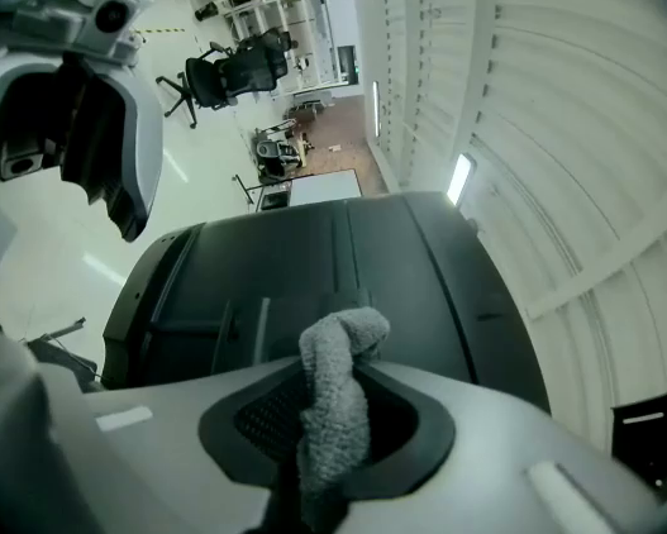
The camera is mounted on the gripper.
1. Please compare the surface at (422, 313) and the surface at (344, 300) and say which is nearer to the camera.
Going with the surface at (344, 300).
2. distance camera the surface at (423, 91)
Looks like 2.09 metres.
3. Please report how much more distance separates the camera from the surface at (310, 134) than from the surface at (222, 361).
About 4.47 metres further away.
